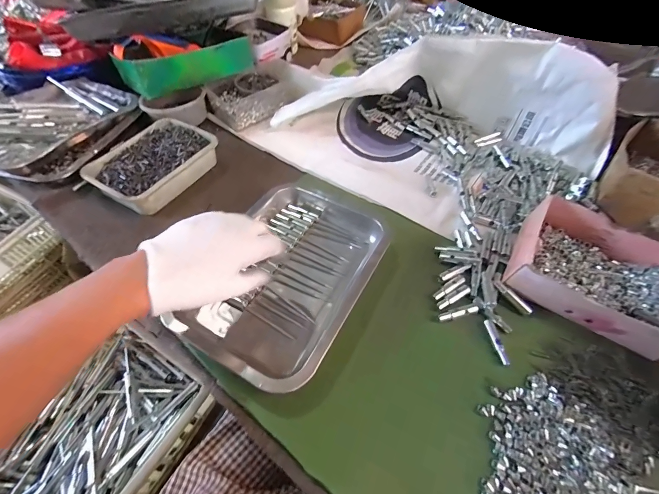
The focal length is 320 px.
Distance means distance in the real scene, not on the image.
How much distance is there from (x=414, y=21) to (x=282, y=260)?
26.10 inches

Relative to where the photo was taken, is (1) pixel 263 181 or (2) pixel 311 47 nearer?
(1) pixel 263 181

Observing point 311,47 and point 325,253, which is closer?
point 325,253

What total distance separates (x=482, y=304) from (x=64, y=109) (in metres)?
0.74

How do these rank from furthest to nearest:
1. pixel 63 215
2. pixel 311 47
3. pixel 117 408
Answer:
pixel 311 47 → pixel 117 408 → pixel 63 215

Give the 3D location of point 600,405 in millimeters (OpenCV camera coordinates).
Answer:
(271, 158, 319)

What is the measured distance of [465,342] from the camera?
363mm

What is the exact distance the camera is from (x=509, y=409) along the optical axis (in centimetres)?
32.3

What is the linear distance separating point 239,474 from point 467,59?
70.0cm

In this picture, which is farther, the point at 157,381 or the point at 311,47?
the point at 311,47

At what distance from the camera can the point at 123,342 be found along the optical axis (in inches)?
27.31

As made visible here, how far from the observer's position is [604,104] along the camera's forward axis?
48.4 centimetres

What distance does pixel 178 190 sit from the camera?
1.636 feet

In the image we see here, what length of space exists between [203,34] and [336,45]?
1.057ft

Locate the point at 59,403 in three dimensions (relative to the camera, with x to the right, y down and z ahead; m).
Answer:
(-0.536, 0.311, 0.632)

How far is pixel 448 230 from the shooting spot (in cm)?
45.8

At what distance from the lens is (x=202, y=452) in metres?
0.42

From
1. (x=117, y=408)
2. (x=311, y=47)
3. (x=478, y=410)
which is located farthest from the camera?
(x=311, y=47)

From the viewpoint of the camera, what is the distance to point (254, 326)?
0.38 meters

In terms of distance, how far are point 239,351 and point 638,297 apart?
473 millimetres

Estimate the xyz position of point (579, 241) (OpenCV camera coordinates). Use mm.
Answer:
(339, -7, 433)

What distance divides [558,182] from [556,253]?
15.6cm

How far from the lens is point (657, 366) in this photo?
33.3cm
